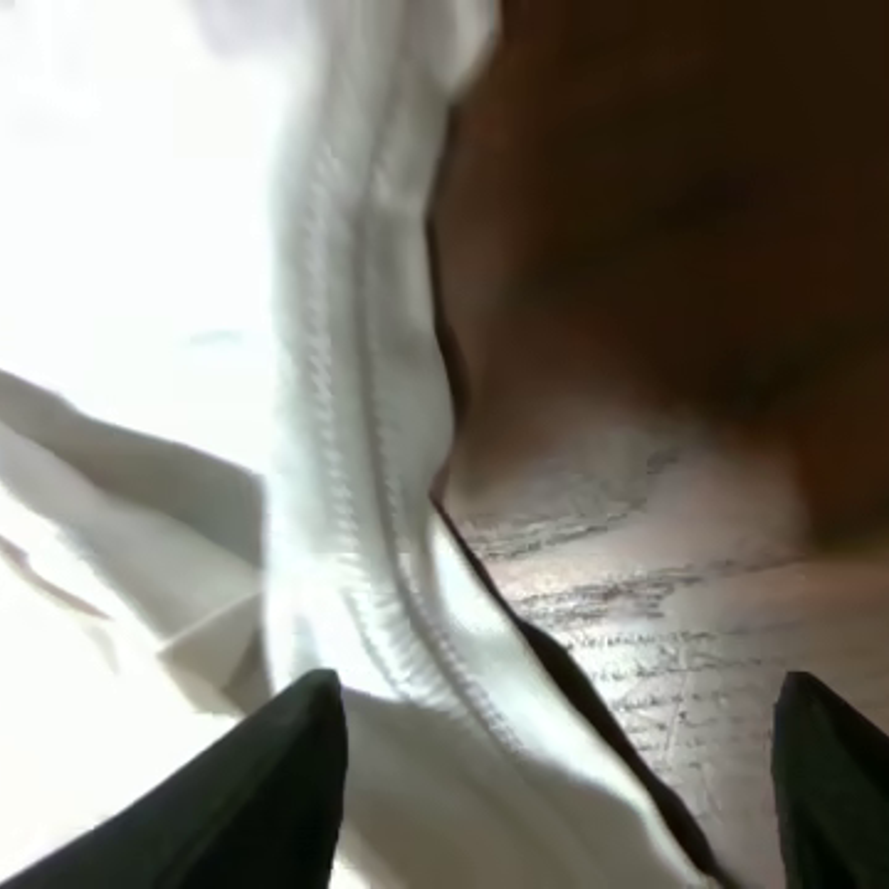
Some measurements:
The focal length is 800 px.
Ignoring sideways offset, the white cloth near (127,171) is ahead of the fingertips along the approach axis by 0.035 m.
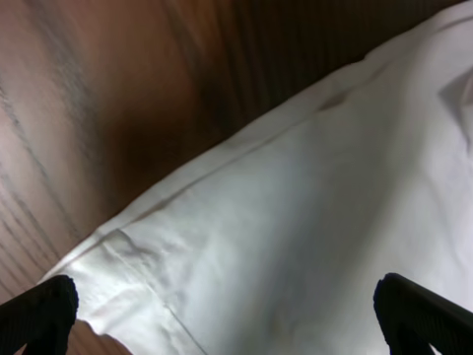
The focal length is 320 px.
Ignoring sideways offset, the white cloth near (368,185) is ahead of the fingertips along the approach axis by 0.091 m.
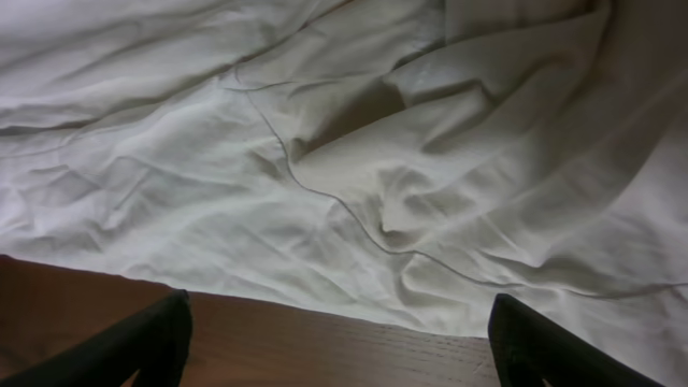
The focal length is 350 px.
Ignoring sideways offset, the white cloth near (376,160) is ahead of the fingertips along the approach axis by 0.043 m.
